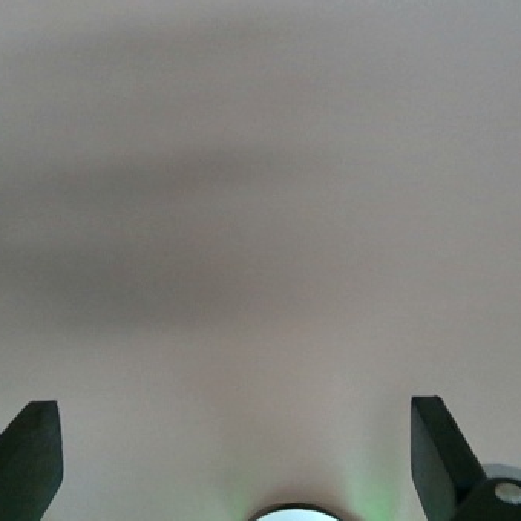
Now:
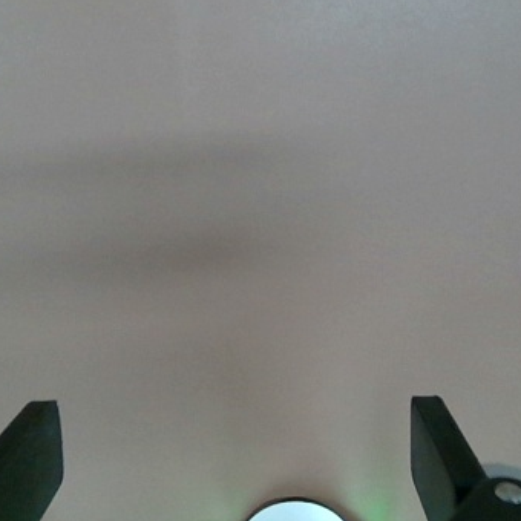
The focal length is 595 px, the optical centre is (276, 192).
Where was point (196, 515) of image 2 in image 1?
[196, 518]
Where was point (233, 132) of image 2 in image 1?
[212, 145]
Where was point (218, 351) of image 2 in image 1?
[209, 368]
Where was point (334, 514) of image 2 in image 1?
[335, 519]
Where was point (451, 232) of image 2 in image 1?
[455, 244]
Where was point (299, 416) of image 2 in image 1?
[296, 427]
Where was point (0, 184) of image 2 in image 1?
out of view
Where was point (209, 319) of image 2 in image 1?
[197, 337]
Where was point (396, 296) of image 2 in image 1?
[395, 311]
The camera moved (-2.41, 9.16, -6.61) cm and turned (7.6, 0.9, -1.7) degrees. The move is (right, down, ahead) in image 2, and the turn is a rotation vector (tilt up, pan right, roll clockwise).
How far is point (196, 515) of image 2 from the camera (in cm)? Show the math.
Same point in image 1: (196, 518)
Lens distortion: small
Without the rotation = (196, 518) rotated by (-7.6, -0.9, 1.7) degrees = (167, 627)
Shift in y = 627 - 515 = 112 px
Pixels from centre = 627 - 192 = 435 px
Depth = (focal length * move down - pixels from centre * move ahead) / shift = (595 * 9.16 - 435 * (-6.61)) / 112 = (5450.2 - (-2875.35)) / 112 = 8325.55 / 112 = 74.3 cm
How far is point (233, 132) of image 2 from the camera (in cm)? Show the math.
Same point in image 1: (212, 145)
Lens distortion: small
Without the rotation = (212, 145) rotated by (-7.6, -0.9, 1.7) degrees = (203, 222)
Shift in y = 222 - 132 = 90 px
Pixels from centre = 222 - 192 = 30 px
Depth = (focal length * move down - pixels from centre * move ahead) / shift = (595 * 9.16 - 30 * (-6.61)) / 90 = (5450.2 - (-198.3)) / 90 = 5648.5 / 90 = 62.8 cm
